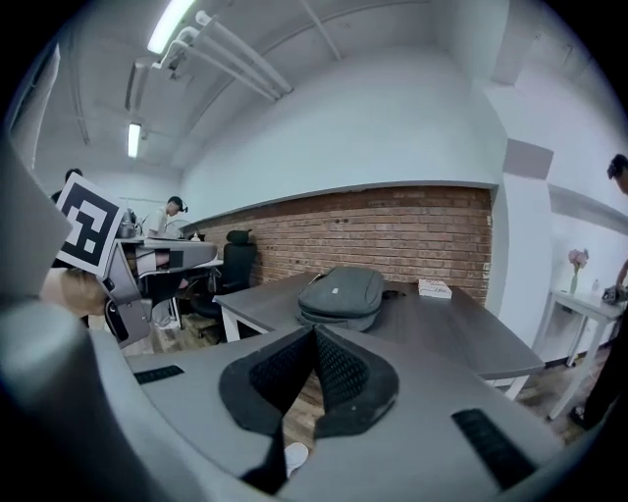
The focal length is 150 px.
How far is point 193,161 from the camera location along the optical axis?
270.9 centimetres

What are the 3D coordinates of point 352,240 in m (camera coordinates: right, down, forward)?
(0.297, -0.082, 1.109)

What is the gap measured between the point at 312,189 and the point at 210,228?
2.224m

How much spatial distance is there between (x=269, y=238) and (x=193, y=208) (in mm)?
2328

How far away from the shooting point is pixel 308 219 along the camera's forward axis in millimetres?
1300

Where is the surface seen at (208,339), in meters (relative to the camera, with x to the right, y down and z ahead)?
(-1.185, 0.995, 1.317)

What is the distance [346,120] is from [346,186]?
0.587m

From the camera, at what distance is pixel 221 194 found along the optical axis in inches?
73.22

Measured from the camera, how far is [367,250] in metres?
1.054

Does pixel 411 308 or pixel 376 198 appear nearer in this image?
pixel 411 308

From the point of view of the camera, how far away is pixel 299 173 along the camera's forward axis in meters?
1.164

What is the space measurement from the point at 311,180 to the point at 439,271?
1.134 metres

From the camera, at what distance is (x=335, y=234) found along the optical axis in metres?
1.178

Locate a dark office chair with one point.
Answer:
(237, 262)

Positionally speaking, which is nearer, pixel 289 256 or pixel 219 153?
pixel 289 256

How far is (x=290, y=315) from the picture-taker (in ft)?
1.734

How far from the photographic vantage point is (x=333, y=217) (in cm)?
118.1

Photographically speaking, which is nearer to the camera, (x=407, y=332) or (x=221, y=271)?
(x=407, y=332)
